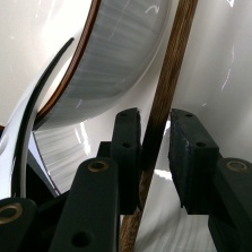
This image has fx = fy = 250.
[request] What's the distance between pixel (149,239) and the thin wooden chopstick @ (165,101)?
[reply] 2.4 in
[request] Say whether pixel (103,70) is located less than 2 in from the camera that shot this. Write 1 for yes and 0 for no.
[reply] 0
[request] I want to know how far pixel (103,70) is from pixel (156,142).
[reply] 1.4 in
